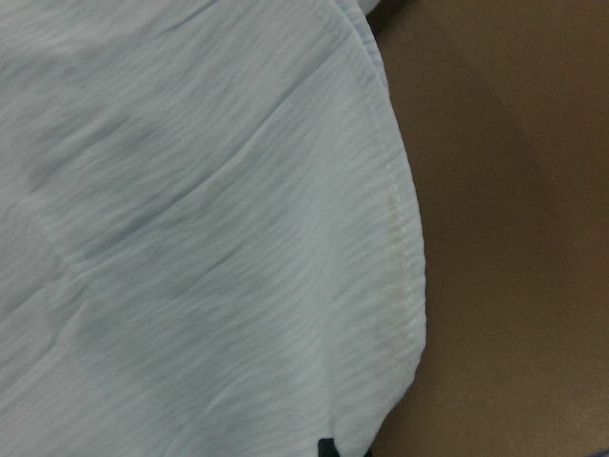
### Tell me: the surface at [185, 27] or the surface at [368, 310], which is nearer the camera?
1: the surface at [185, 27] 2: the surface at [368, 310]
2: the surface at [368, 310]

### What distance is the surface at [553, 287] from the camera at?
1: 31.0 centimetres 2: 18.5 centimetres 3: 11.1 centimetres
2: 18.5 centimetres

### How far is the surface at [63, 357] from me, looking through this camera?
1: 19.2 centimetres 2: 37.1 centimetres
1: 19.2 centimetres

### Measure the surface at [429, 186] to the surface at [553, 287], straight line.
1: 10.8 centimetres 2: 6.7 centimetres
2: 6.7 centimetres

### Work out how far the surface at [429, 186] is from the camera's viewpoint.
1: 10.6 centimetres 2: 18.8 centimetres
2: 18.8 centimetres

